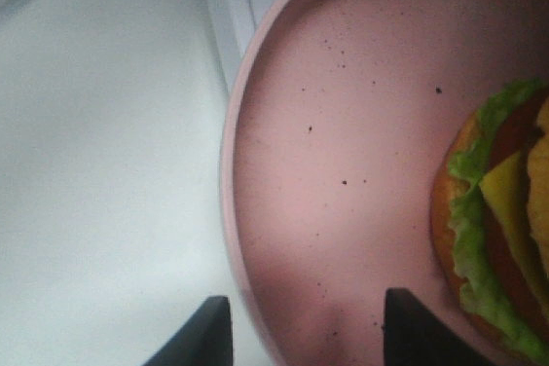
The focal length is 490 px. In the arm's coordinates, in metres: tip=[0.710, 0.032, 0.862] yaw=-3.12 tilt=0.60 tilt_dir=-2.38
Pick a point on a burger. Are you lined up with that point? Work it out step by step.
Burger: at (521, 218)
Going straight down, the gripper lands at: (187, 276)
Offset right in the image ≈ 0.090 m
Offset up in the image ≈ 0.027 m
Image right, in the arm's axes = (cos(yaw), sin(yaw)) = (cos(-3.12), sin(-3.12)) = (-1.000, -0.022)
Image up, in the arm's axes = (-sin(yaw), cos(yaw)) = (0.022, -1.000)
Move = offset right × image right + offset up × image up = 0.090 × (-1.000, -0.022) + 0.027 × (0.022, -1.000) = (-0.089, -0.029) m
New position = tip + move = (0.710, 0.032) + (-0.089, -0.029) = (0.621, 0.003) m
Distance to move = √((-0.089)² + (-0.029)²) = 0.094 m
Lined up (within 0.02 m)? 0.094 ≥ 0.02, so no
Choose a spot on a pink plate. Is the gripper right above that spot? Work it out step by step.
Pink plate: at (331, 129)
Going straight down, the gripper lands at: (187, 276)
Offset right in the image ≈ 0.039 m
Offset up in the image ≈ 0.059 m
Image right, in the arm's axes = (cos(yaw), sin(yaw)) = (cos(-3.12), sin(-3.12)) = (-1.000, -0.022)
Image up, in the arm's axes = (-sin(yaw), cos(yaw)) = (0.022, -1.000)
Move = offset right × image right + offset up × image up = 0.039 × (-1.000, -0.022) + 0.059 × (0.022, -1.000) = (-0.038, -0.060) m
New position = tip + move = (0.710, 0.032) + (-0.038, -0.060) = (0.672, -0.028) m
Distance to move = √((-0.038)² + (-0.060)²) = 0.071 m
Lined up (within 0.02 m)? 0.071 ≥ 0.02, so no
